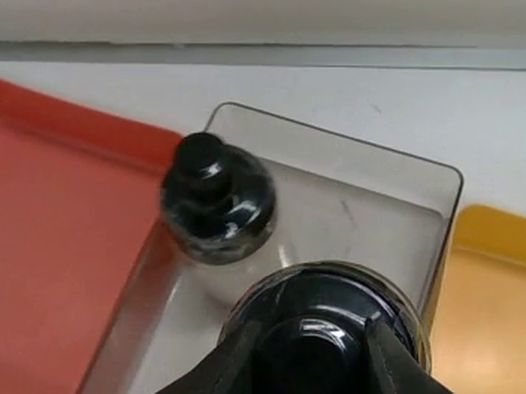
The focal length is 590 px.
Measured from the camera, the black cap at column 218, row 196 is 0.269 meters away.
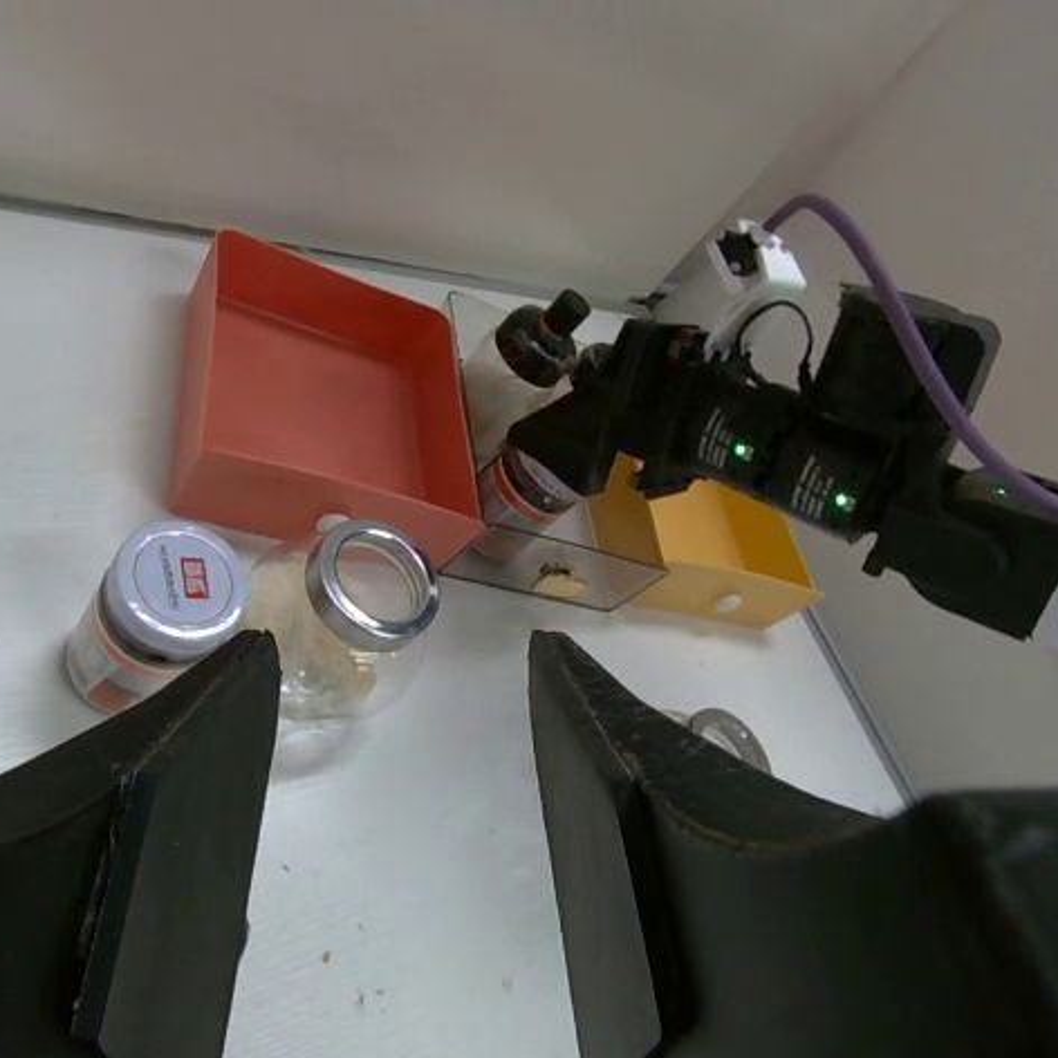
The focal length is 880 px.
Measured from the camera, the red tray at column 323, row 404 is 0.620 meters away.
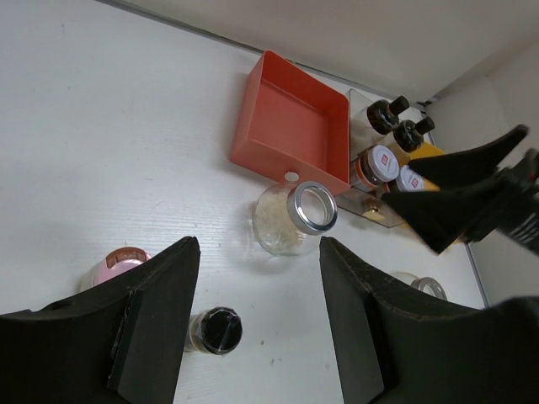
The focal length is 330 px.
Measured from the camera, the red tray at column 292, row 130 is 0.582 meters away.
